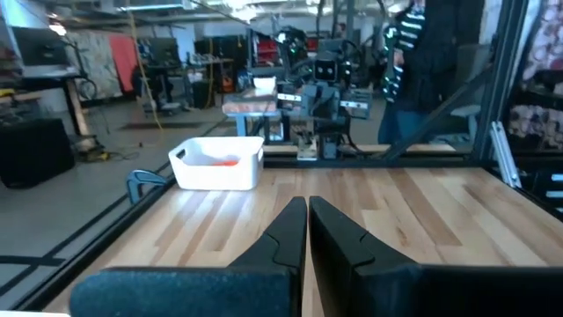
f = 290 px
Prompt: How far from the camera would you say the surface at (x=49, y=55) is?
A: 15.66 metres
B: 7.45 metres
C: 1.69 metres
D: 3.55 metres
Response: D

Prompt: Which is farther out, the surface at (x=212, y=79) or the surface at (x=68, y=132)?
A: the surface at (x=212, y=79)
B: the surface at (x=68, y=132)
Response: A

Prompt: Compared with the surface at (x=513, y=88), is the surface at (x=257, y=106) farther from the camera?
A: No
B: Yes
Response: B

